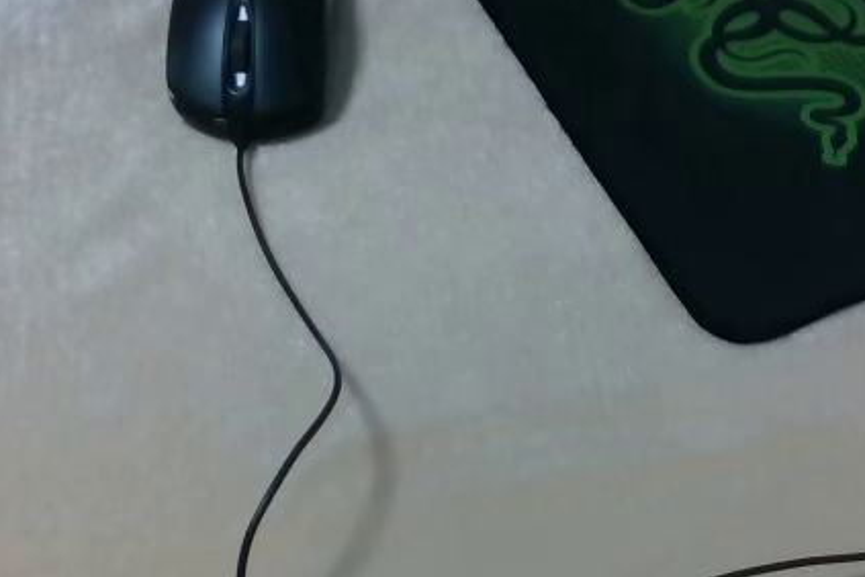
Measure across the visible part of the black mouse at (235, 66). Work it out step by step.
Real size ≈ 5.8 cm
Edge pixels: (166, 66), (326, 66)
Size in the image = 326 − 166 = 160 px
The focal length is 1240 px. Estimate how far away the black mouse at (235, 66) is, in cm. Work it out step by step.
Distance = focal length × real size / size in the image = 1240 × 5.8 / 160 = 45.0 cm
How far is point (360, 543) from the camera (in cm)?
37.8
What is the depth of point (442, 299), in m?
0.427
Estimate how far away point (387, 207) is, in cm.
44.8
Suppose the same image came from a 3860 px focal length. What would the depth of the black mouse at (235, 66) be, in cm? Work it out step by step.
Distance = focal length × real size / size in the image = 3860 × 5.8 / 160 = 139.9 cm
